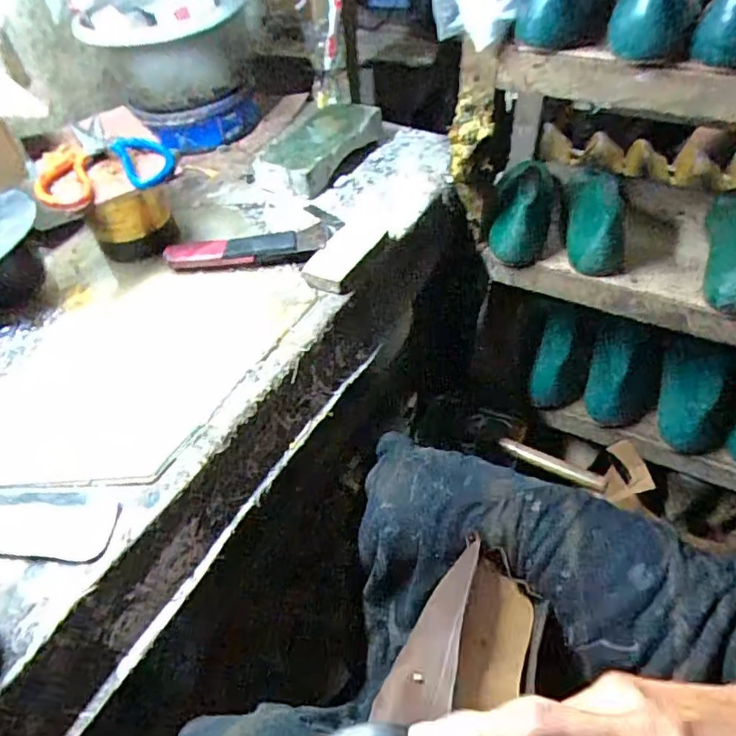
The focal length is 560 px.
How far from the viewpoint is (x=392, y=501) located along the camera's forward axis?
0.50 m

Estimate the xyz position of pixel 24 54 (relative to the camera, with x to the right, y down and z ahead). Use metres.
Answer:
(-0.511, -0.466, 0.830)

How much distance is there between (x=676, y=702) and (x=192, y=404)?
0.46 m

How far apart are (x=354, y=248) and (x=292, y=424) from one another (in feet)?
0.70

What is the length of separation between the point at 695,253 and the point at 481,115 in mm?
342

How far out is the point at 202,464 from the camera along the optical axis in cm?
44.9

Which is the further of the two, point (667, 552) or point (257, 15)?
point (257, 15)

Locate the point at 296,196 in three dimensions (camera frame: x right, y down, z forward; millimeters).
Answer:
(-91, -218, 710)

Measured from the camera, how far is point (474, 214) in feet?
2.42

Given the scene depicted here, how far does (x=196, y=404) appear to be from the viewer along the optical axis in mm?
561

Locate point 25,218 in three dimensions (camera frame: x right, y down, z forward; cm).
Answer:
(-33.7, -14.7, 54.9)

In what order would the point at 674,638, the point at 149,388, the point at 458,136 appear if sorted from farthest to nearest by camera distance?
the point at 458,136 → the point at 149,388 → the point at 674,638

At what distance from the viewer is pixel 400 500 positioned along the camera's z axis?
499mm

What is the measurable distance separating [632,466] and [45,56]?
1.12 metres

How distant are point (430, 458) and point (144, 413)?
0.29m

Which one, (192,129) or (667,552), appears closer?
(667,552)

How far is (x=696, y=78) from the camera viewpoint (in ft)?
1.74

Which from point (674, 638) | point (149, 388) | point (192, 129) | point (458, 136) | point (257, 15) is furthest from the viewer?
point (257, 15)

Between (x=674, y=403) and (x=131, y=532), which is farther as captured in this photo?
(x=674, y=403)

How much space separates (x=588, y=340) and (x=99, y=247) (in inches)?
26.98

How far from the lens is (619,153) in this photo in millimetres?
1108

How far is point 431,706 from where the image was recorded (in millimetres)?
296

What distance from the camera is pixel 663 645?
0.38m
